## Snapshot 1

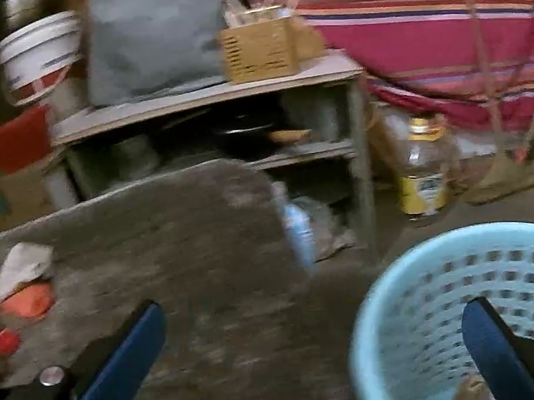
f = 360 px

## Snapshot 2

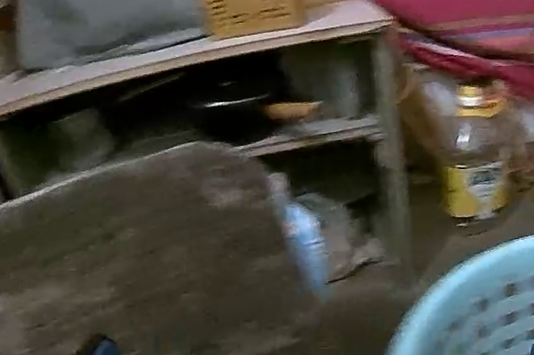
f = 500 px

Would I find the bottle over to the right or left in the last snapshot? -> right
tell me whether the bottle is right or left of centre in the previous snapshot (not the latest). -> right
